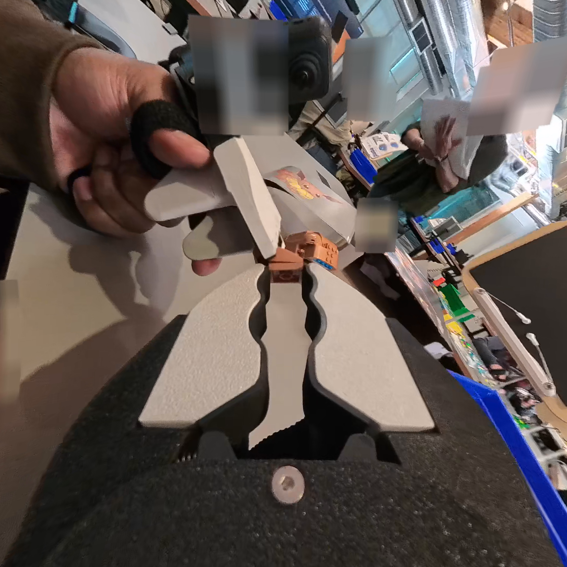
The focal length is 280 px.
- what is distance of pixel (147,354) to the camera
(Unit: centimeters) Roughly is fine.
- Depth: 8 centimeters.
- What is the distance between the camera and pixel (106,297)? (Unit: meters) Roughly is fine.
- 0.18 meters or so.
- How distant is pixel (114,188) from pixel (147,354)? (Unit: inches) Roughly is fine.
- Somewhere around 5 inches.
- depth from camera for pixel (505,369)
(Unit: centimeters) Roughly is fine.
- Its depth is about 200 centimeters.
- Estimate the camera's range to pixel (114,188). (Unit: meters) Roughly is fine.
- It's about 0.17 meters away.
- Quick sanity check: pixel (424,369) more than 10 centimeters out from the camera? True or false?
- False.
